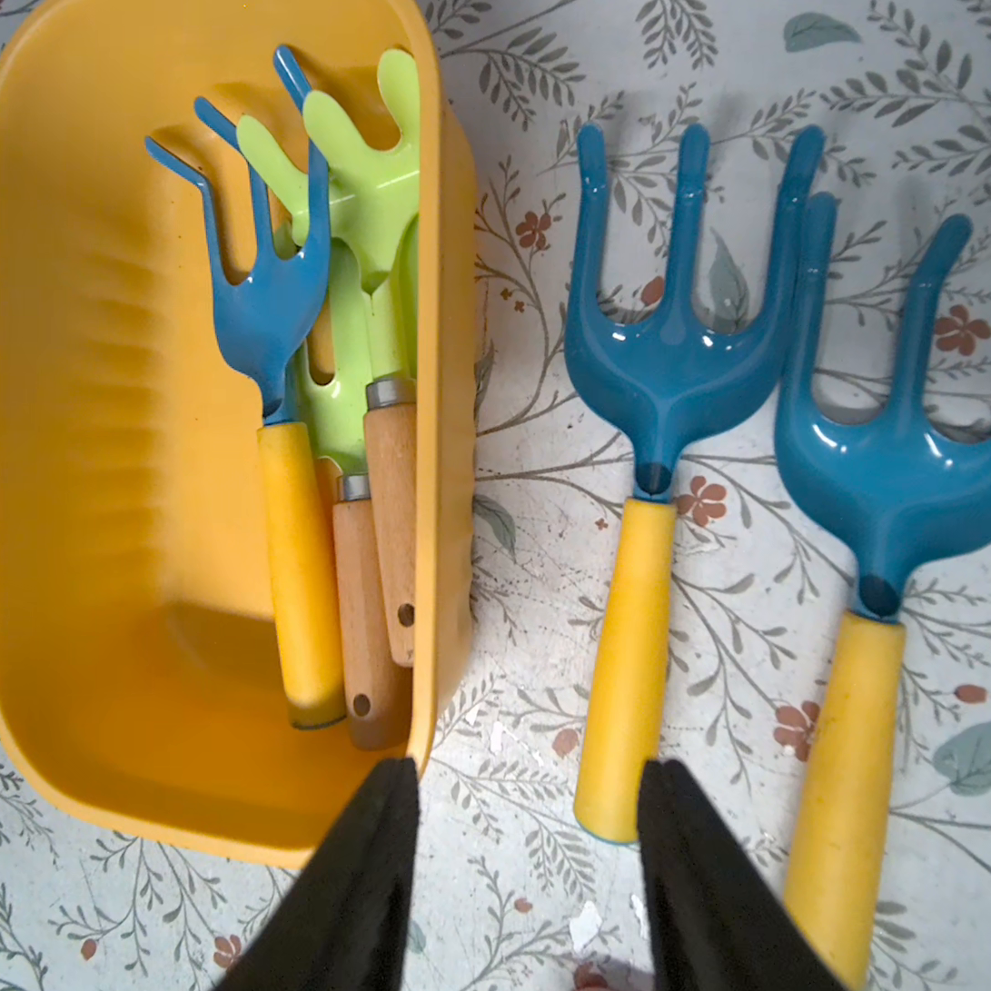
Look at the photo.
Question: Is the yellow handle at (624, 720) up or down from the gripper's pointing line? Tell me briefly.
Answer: Move the gripper down.

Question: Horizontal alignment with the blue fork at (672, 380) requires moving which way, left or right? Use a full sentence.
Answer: Relative to the end effector, the blue fork at (672, 380) falls on the right.

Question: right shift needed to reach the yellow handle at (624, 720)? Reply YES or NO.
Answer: YES

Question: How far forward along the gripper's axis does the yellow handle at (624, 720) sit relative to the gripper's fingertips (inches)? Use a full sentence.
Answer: The fingertips would draw level with the yellow handle at (624, 720) after a forward move of 3.1 inches.

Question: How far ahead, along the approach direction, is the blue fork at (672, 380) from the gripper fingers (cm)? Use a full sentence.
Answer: In the gripper's forward direction, the gap from the tips to the blue fork at (672, 380) measures 12.7 centimeters.

